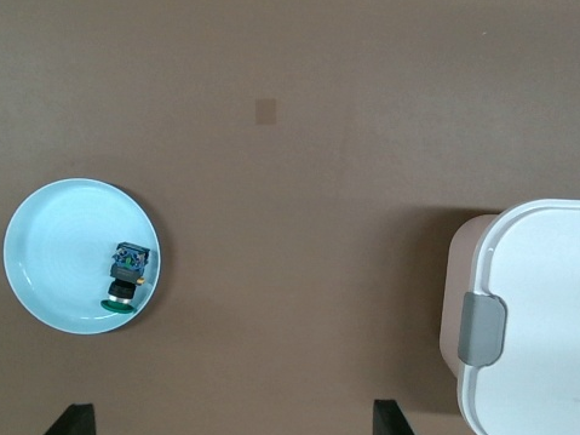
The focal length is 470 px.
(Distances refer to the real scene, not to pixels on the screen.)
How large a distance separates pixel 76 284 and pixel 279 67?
1.147 ft

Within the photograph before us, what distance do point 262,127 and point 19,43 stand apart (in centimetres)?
29.5

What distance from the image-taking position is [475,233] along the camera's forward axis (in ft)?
1.510

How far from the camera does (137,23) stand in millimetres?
530

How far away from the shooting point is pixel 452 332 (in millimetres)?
475

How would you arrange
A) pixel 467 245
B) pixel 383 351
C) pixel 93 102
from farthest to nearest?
pixel 383 351, pixel 93 102, pixel 467 245

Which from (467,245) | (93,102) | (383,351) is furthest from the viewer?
(383,351)

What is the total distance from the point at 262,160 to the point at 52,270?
28.4cm

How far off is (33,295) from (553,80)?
65.8cm

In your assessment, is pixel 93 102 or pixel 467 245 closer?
pixel 467 245

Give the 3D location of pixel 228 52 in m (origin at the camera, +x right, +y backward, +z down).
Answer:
(-0.071, -0.537, -0.187)

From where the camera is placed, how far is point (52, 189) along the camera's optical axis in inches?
21.08

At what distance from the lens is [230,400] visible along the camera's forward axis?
0.571 m

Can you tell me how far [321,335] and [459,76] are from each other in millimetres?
341

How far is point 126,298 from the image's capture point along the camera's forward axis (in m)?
0.527

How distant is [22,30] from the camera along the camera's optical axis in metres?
0.526

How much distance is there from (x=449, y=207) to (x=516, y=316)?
0.175m

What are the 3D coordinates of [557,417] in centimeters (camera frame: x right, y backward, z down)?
(24.0, -42.6, 18.0)

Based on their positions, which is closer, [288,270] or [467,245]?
[467,245]

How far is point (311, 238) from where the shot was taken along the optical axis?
0.558 m

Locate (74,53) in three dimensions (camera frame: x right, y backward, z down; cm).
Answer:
(-24.8, -53.0, -18.8)

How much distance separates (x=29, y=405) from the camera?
22.17 inches
